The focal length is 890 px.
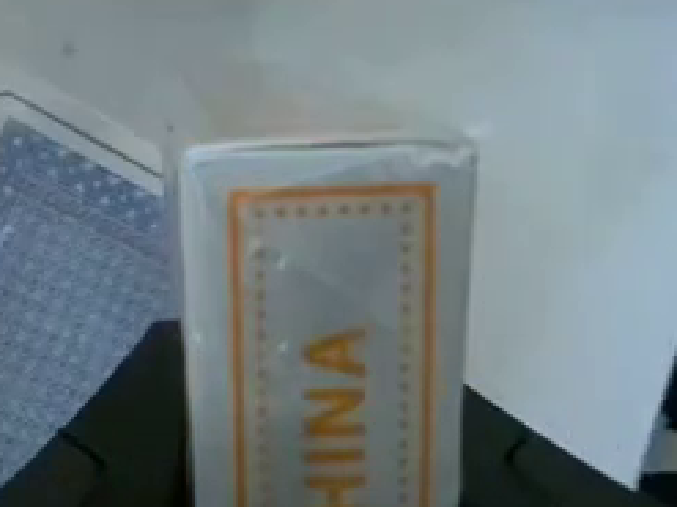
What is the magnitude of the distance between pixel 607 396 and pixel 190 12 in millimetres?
104

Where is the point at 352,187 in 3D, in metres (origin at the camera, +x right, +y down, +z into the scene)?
(0.001, -0.005, 0.064)

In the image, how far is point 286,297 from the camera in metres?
0.07

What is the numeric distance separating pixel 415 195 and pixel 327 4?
0.412 ft

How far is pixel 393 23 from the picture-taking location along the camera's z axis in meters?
0.18

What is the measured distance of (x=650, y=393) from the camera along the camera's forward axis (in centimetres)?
15.9

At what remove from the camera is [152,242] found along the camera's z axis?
0.17 metres

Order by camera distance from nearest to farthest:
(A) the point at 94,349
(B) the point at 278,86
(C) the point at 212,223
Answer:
(C) the point at 212,223, (A) the point at 94,349, (B) the point at 278,86

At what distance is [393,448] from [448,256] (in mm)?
14

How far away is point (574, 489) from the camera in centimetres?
7.0

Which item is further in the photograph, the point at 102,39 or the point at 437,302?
the point at 102,39

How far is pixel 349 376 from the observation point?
66 millimetres

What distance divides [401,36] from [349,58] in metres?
0.01

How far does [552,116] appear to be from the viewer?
18.2 centimetres

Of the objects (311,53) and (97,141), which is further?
(311,53)

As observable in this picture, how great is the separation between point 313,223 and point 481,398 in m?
0.03

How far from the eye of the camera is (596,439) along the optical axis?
0.530 feet

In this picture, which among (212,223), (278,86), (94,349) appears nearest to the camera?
(212,223)

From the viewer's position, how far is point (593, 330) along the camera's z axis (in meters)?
0.17

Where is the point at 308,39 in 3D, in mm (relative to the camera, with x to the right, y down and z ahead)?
(-7, -44, 183)

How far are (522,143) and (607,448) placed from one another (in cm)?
6.1

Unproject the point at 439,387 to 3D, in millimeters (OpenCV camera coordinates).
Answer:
(7, 10, 67)

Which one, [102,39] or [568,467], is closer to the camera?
[568,467]
